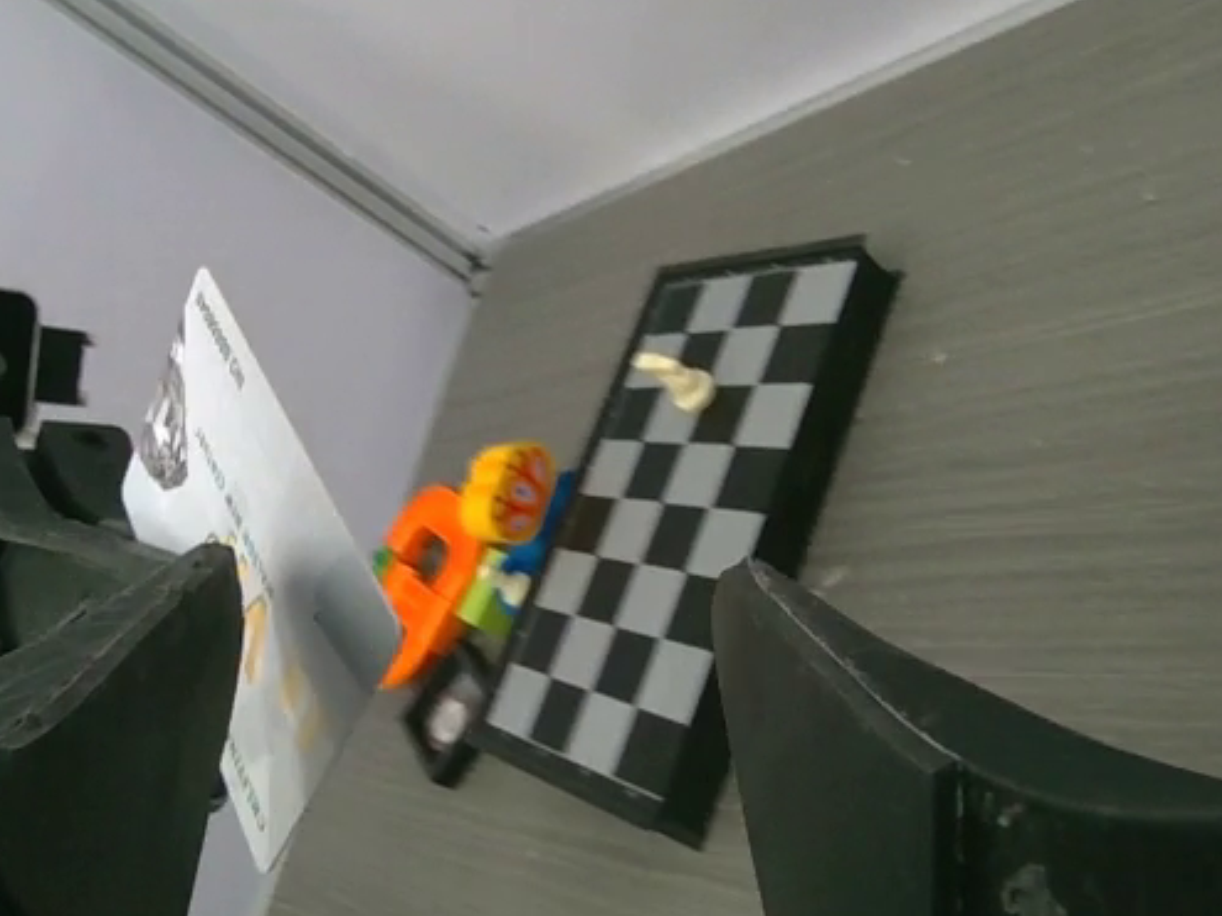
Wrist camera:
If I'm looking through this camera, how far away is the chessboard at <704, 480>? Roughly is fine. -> I'd estimate 0.56 metres.
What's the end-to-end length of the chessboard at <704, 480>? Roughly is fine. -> About 0.32 metres.
